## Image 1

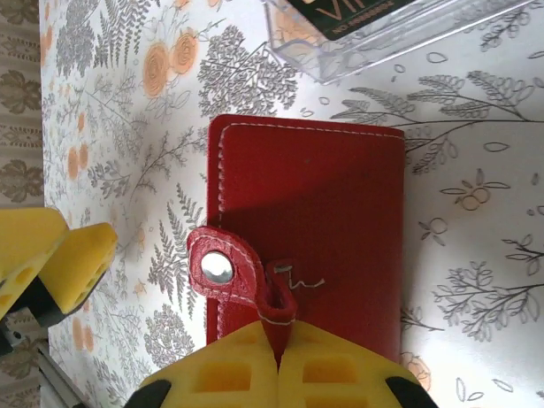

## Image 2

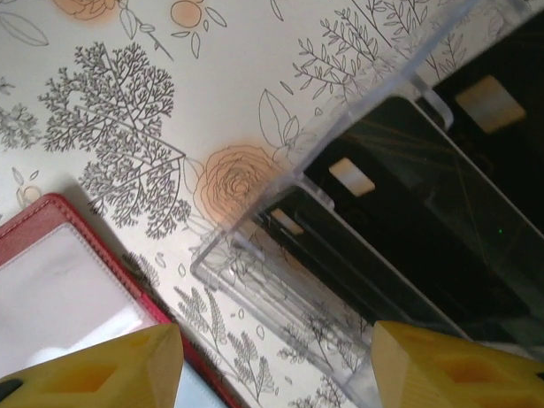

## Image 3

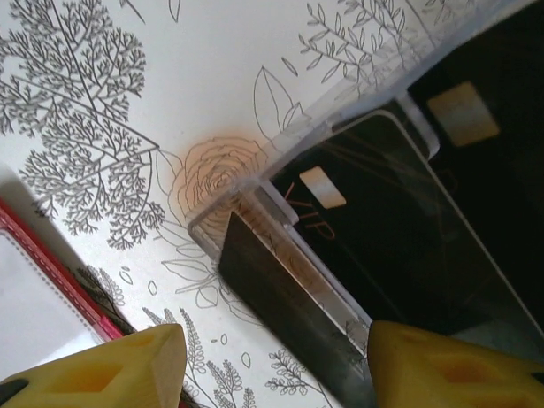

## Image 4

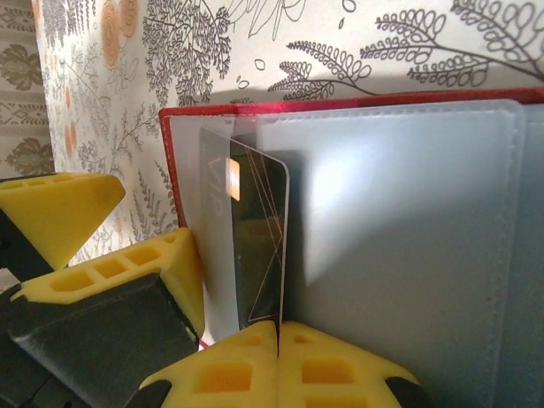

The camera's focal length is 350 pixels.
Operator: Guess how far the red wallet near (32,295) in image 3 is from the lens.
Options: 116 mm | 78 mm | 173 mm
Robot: 116 mm
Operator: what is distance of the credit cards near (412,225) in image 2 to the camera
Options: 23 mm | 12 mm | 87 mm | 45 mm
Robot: 87 mm
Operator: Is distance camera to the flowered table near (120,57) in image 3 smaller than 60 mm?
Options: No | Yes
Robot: No
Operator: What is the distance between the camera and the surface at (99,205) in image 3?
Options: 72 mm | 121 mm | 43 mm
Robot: 121 mm
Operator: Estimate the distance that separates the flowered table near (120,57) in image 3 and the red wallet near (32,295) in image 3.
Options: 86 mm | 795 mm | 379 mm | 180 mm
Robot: 86 mm
